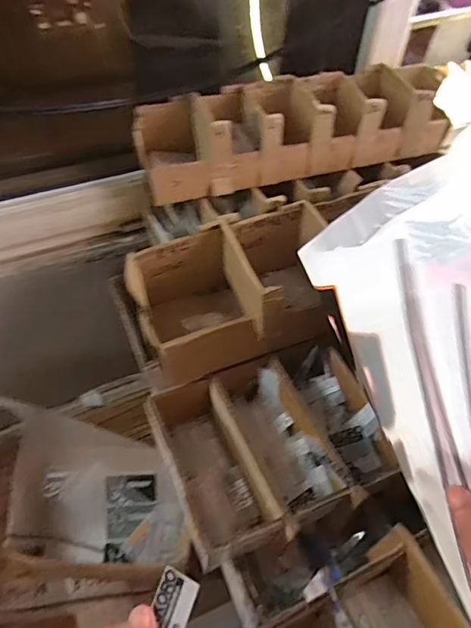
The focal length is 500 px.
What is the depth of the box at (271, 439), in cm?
49.4
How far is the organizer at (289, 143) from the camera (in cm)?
54.4
